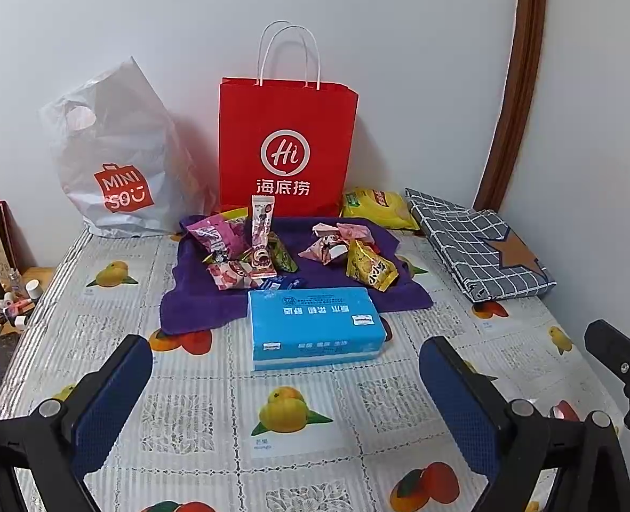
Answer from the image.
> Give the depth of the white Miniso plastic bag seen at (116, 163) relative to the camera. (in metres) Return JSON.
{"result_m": 0.433}
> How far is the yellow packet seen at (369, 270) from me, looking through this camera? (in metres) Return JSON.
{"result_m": 0.477}
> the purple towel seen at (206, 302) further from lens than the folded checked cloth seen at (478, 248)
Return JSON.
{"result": false}
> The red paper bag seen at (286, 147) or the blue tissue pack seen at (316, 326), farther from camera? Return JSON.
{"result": "red paper bag"}
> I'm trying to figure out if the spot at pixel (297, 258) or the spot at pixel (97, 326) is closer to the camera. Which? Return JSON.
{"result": "spot at pixel (97, 326)"}
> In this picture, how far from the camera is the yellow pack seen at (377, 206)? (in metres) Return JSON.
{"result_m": 0.675}
